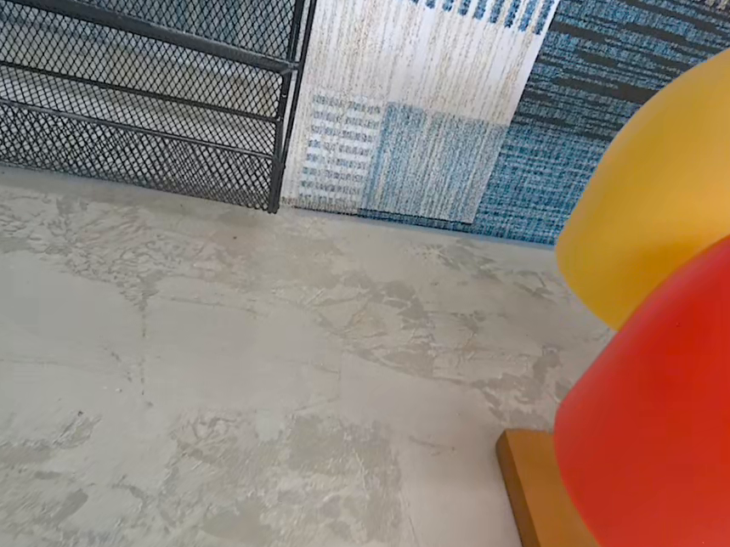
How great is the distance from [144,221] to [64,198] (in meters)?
0.066

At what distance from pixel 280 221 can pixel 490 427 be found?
10.15 inches

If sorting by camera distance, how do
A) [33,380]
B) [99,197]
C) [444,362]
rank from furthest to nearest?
[99,197]
[444,362]
[33,380]

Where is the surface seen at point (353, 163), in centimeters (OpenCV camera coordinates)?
(-1.1, -10.3, 57.2)

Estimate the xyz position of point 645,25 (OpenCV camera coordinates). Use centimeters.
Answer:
(26.5, -21.8, 52.7)

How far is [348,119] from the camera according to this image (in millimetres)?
545

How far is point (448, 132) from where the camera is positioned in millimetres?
567

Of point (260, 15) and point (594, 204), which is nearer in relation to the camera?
point (594, 204)

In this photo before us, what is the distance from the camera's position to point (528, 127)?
57.6 cm

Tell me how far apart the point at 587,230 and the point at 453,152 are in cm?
34.1

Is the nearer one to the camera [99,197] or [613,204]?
[613,204]

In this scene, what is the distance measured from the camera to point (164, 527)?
312 millimetres

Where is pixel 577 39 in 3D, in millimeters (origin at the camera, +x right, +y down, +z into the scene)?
(199, -205, 527)

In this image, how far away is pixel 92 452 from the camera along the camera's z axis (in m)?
0.333

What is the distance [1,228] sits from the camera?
444 millimetres

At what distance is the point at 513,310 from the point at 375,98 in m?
0.226

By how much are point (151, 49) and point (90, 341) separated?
0.214 metres

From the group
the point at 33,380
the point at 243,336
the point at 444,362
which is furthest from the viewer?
the point at 444,362

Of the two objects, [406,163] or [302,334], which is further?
[406,163]

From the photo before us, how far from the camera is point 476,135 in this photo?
0.573 meters

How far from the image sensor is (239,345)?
416mm

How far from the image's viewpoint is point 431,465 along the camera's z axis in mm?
381
